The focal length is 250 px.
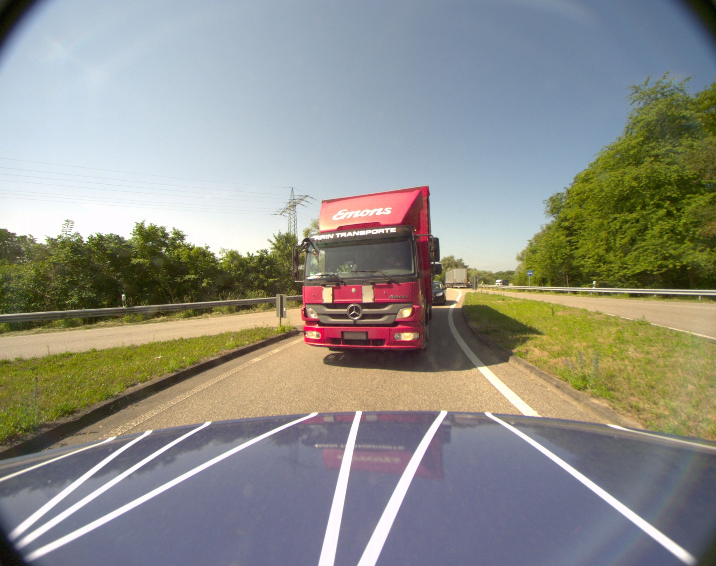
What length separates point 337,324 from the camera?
4.32 meters

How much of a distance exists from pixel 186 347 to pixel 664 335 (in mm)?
11717

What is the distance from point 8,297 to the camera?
14042 mm

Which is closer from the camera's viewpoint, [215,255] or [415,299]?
[415,299]

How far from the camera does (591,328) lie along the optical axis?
276 inches

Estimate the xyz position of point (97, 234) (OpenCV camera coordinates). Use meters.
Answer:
(-16.33, -3.18, 15.65)

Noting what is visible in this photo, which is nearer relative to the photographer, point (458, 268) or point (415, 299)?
point (415, 299)

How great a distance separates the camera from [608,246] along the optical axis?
23.7 metres

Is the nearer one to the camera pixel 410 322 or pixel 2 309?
pixel 410 322

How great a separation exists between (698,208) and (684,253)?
318 centimetres

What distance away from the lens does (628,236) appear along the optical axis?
22453 millimetres

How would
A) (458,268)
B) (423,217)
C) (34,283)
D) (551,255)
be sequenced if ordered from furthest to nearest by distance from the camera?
1. (458,268)
2. (551,255)
3. (34,283)
4. (423,217)

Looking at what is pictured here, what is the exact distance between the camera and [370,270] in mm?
5381

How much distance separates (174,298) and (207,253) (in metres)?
3.90

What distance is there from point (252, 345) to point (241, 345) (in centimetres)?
36

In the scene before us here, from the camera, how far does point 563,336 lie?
20.7ft

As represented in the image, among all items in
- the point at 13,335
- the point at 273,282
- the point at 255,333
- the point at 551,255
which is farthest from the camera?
the point at 551,255

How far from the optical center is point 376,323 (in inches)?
162

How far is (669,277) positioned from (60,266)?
162 feet

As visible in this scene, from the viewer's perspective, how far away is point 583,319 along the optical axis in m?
8.69

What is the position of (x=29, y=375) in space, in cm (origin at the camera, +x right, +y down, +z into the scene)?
(-625, 170, 476)

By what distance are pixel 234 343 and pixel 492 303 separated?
44.3ft

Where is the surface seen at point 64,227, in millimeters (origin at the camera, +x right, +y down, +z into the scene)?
(-16275, -3230, 13858)
